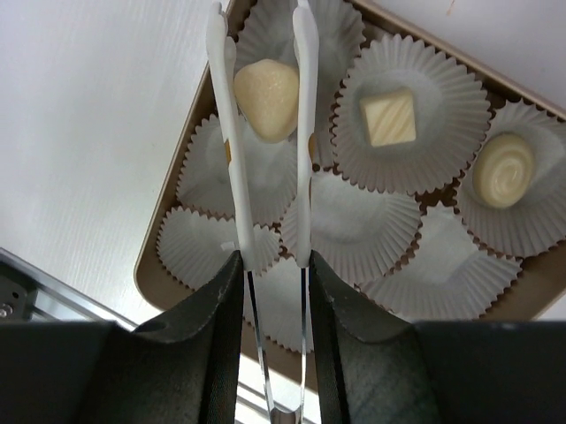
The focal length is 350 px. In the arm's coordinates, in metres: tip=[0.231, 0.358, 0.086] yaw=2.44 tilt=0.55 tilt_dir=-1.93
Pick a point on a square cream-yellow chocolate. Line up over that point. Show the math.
Square cream-yellow chocolate: pixel (387, 114)
Where the gripper would land: (294, 222)
Error right in the image ≈ 0.046 m
Error up in the image ≈ 0.057 m
Image right, in the arm's axes = (cos(yaw), sin(yaw)) = (cos(2.44), sin(2.44)) = (-0.764, 0.645)
Image up, in the arm's axes = (-sin(yaw), cos(yaw)) = (-0.645, -0.764)
Move = error right · image right + error up · image up = 0.046 · (-0.764, 0.645) + 0.057 · (-0.645, -0.764) = (-0.072, -0.014) m
Goal = tip + move = (0.231, 0.358) + (-0.072, -0.014) = (0.159, 0.344) m
Distance to move = √((-0.072)² + (-0.014)²) = 0.073 m
Lined up already (within 0.02 m)? 0.073 ≥ 0.02, so no
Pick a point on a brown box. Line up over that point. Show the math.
Brown box: pixel (541, 284)
Where the gripper would land: (294, 222)
Error right in the image ≈ 0.123 m
Error up in the image ≈ -0.019 m
Image right, in the arm's axes = (cos(yaw), sin(yaw)) = (cos(2.44), sin(2.44)) = (-0.764, 0.645)
Image up, in the arm's axes = (-sin(yaw), cos(yaw)) = (-0.645, -0.764)
Move = error right · image right + error up · image up = 0.123 · (-0.764, 0.645) + (-0.019) · (-0.645, -0.764) = (-0.082, 0.094) m
Goal = tip + move = (0.231, 0.358) + (-0.082, 0.094) = (0.149, 0.452) m
Distance to move = √((-0.082)² + 0.094²) = 0.125 m
Lined up already (within 0.02 m)? 0.125 ≥ 0.02, so no
